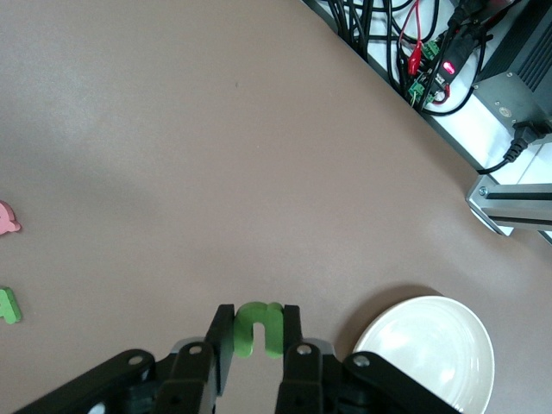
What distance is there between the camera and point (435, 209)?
1.327 ft

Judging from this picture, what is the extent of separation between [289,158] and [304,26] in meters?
0.142

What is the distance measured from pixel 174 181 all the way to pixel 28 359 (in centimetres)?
21.2

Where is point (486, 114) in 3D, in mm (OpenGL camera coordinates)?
(267, 124, -425)

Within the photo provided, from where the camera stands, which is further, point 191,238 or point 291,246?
point 291,246

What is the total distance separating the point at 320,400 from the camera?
0.087 meters

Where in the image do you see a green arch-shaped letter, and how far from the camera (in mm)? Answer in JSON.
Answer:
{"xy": [246, 325], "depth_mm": 149}

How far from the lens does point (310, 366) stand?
10.8cm

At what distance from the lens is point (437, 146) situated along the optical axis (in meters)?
0.401

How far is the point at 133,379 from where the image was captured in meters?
0.103

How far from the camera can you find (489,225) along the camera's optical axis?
416 mm

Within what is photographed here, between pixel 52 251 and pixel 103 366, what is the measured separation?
0.254m

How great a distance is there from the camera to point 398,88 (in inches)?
15.56

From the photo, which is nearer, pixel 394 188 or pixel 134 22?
pixel 134 22

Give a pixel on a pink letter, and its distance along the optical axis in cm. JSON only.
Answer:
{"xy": [8, 217], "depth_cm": 29.1}

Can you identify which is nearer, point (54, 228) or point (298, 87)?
point (54, 228)

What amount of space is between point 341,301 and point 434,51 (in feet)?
1.020

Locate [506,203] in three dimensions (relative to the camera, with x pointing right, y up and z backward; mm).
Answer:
(255, 7, -370)

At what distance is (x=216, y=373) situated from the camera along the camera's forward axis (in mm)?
123
